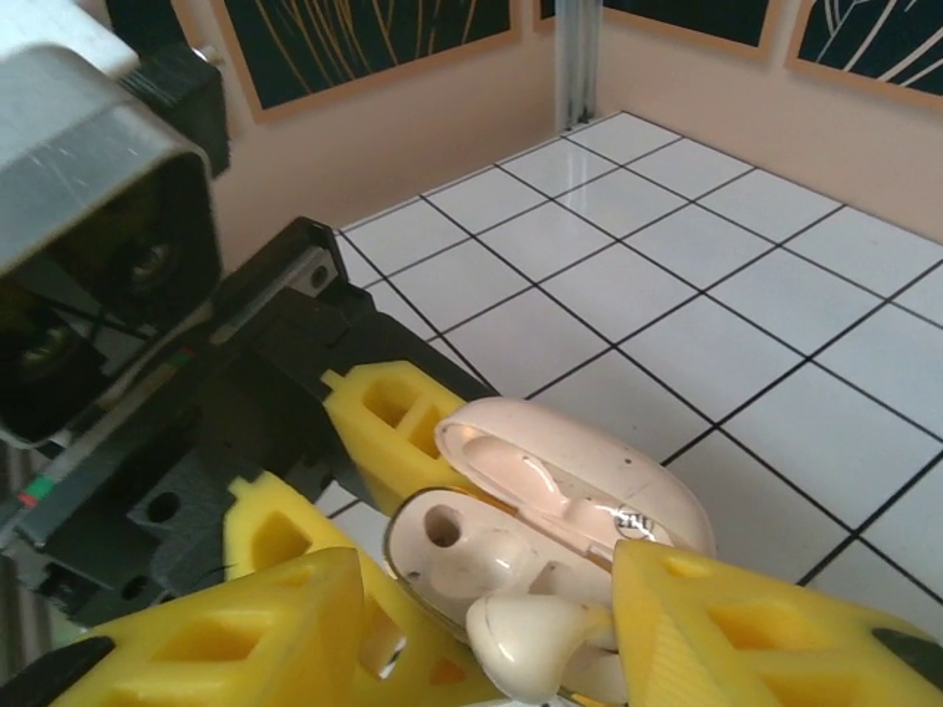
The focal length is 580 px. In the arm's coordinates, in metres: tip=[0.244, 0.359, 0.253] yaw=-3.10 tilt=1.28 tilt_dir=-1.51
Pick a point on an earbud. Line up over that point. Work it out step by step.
Earbud: pixel (525, 639)
Spot straight below the gripper: (485, 585)
Gap right in the image ≈ 0.006 m
Gap up in the image ≈ -0.012 m
Image right, in the arm's axes = (cos(yaw), sin(yaw)) = (cos(-3.10), sin(-3.10)) = (-0.999, -0.042)
Image up, in the arm's axes = (-sin(yaw), cos(yaw)) = (0.042, -0.999)
Move = gap right · image right + gap up · image up = 0.006 · (-0.999, -0.042) + (-0.012) · (0.042, -0.999) = (-0.006, 0.012) m
New position = tip + move = (0.244, 0.359) + (-0.006, 0.012) = (0.238, 0.371) m
Distance to move = √((-0.006)² + 0.012²) = 0.013 m
Already lined up (within 0.02 m)? 0.013 < 0.02, so yes
